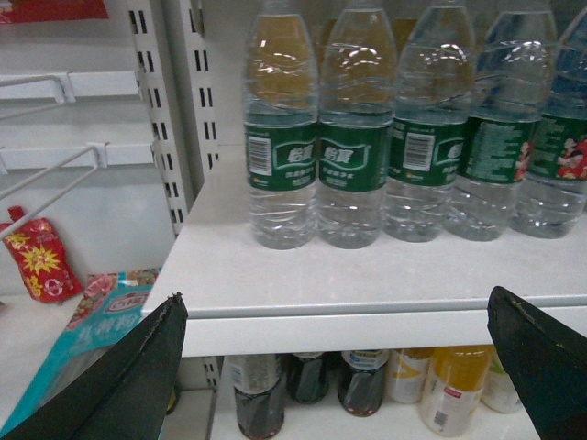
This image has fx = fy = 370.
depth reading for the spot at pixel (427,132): 308 millimetres.
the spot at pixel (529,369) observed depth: 84 millimetres.
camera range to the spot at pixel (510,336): 90 millimetres.
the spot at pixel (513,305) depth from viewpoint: 89 millimetres.
